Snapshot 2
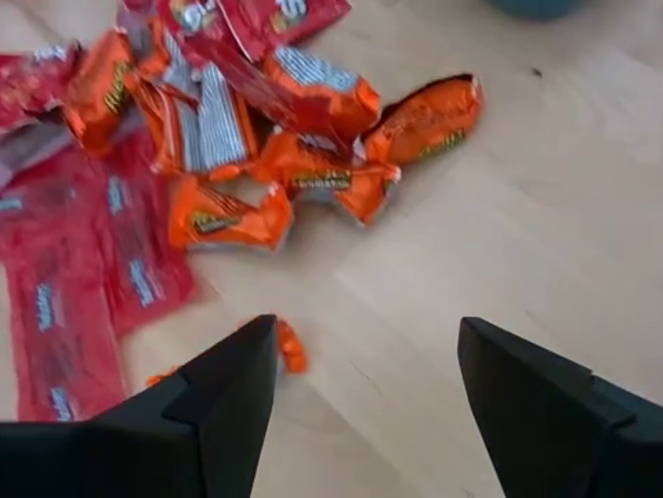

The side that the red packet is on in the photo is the left.
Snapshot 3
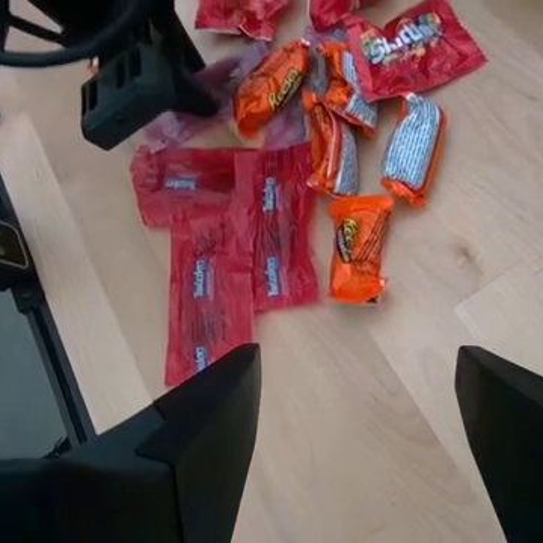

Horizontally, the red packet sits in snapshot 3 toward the right.
